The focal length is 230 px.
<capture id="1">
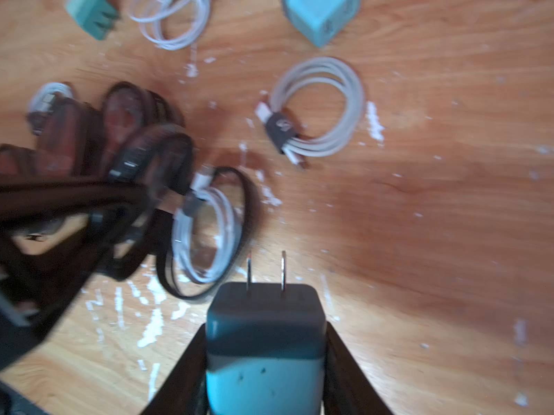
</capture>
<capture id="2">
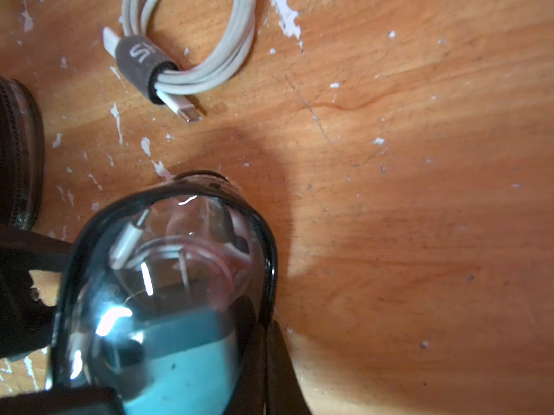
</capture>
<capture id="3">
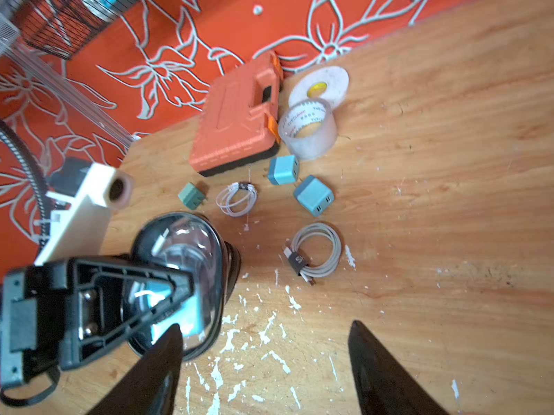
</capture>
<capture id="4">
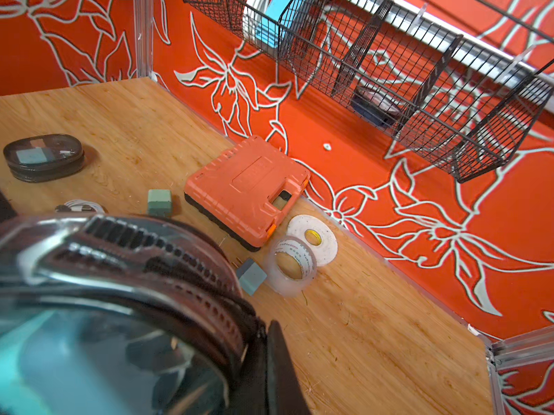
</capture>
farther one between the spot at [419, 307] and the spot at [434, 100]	spot at [419, 307]
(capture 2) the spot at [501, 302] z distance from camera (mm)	84
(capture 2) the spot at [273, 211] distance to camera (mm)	104
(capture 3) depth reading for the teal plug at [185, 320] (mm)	169
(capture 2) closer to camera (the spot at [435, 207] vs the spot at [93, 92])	spot at [435, 207]
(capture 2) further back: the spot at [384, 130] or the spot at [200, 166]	spot at [200, 166]
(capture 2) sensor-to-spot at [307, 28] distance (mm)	95
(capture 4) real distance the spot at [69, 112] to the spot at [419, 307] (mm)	898
